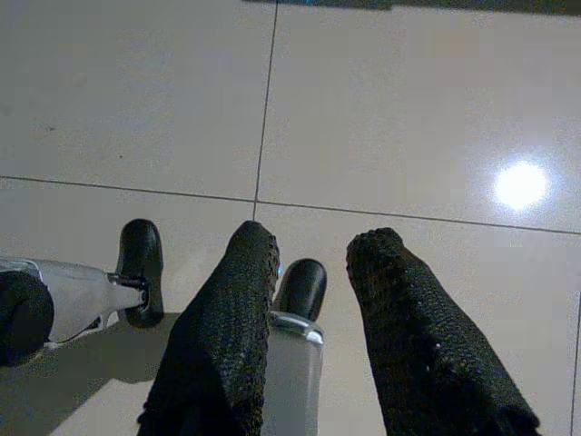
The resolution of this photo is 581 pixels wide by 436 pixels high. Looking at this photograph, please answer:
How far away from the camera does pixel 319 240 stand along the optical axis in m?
0.65

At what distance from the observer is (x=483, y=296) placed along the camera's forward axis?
2.062ft

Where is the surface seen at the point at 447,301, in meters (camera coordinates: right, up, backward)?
(0.030, -0.017, -0.068)

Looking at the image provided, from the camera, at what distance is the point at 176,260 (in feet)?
2.14

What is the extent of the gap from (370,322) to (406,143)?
2.016 ft

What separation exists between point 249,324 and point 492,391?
0.132 ft

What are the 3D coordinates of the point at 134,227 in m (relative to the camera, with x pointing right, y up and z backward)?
(-0.276, -0.027, -0.641)

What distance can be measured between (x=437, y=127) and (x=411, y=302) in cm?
65.5

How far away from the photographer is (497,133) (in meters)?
0.65

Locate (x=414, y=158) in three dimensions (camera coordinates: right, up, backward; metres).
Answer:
(0.222, 0.097, -0.650)

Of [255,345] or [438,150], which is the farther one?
[438,150]

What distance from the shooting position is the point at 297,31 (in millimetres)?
677

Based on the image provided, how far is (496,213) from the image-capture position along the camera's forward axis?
25.18 inches

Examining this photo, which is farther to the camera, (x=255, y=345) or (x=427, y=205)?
(x=427, y=205)

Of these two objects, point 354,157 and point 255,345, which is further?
point 354,157

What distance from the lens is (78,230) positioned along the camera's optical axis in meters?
0.67

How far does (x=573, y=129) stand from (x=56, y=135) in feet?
3.13

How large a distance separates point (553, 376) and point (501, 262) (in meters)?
0.21

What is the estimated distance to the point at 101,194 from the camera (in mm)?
674

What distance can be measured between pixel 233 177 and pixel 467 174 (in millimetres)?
420

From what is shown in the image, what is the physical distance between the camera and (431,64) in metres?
0.66
